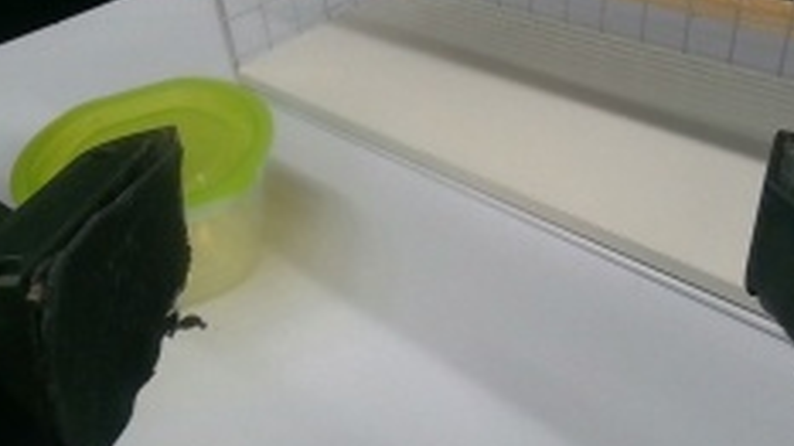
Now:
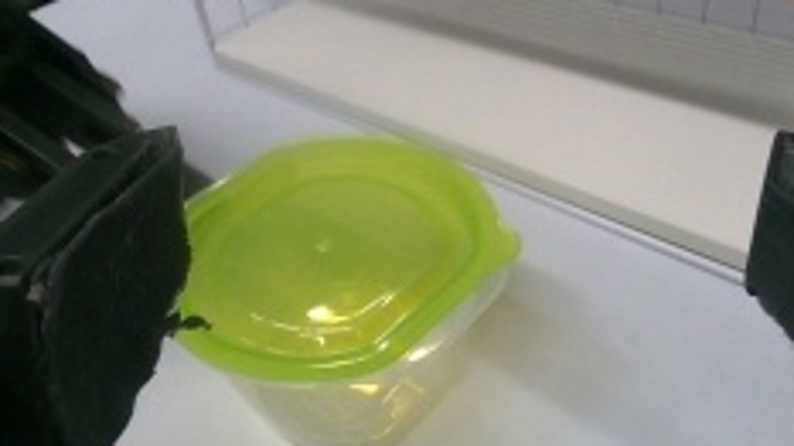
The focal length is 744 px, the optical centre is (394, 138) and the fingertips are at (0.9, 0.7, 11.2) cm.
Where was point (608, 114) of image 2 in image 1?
[632, 151]
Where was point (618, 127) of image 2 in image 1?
[641, 165]
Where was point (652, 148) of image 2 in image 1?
[675, 187]
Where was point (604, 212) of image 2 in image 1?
[621, 249]
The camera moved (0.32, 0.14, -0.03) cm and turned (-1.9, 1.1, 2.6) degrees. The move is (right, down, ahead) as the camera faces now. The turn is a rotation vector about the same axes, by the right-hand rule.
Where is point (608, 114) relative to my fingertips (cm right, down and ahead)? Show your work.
Match in image 1: (632, 151)
Lens distortion: small
Corrected for the turn = (632, 151) rotated by (1.9, -1.1, -2.6) degrees = (616, 116)
Shift in x = 616 - 608 = 8 px, too small to triangulate
Depth ≈ 34.4 cm
Right of the camera = (x - centre x) × depth / focal length = (608 - 394) × 34.4 / 744 = 9.9 cm
Down from the camera = (y - centre y) × depth / focal length = (114 - 138) × 34.4 / 744 = -1.1 cm
From the fingertips = (right, down, depth) - fingertips = (9.9, -1.1, 34.4) - (0.9, 0.7, 11.2) = (9.0, -1.8, 23.2) cm
Between the fingers? no
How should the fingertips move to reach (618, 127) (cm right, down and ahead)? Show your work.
Match in image 1: (641, 165)
Lens distortion: small
Corrected for the turn = (641, 165) rotated by (1.9, -1.1, -2.6) degrees = (626, 129)
Shift in x = 626 - 618 = 8 px, too small to triangulate
Depth ≈ 33.5 cm
Right of the camera = (x - centre x) × depth / focal length = (618 - 394) × 33.5 / 744 = 10.1 cm
Down from the camera = (y - centre y) × depth / focal length = (127 - 138) × 33.5 / 744 = -0.5 cm
From the fingertips = (right, down, depth) - fingertips = (10.1, -0.5, 33.5) - (0.9, 0.7, 11.2) = (9.2, -1.2, 22.3) cm
Between the fingers? no
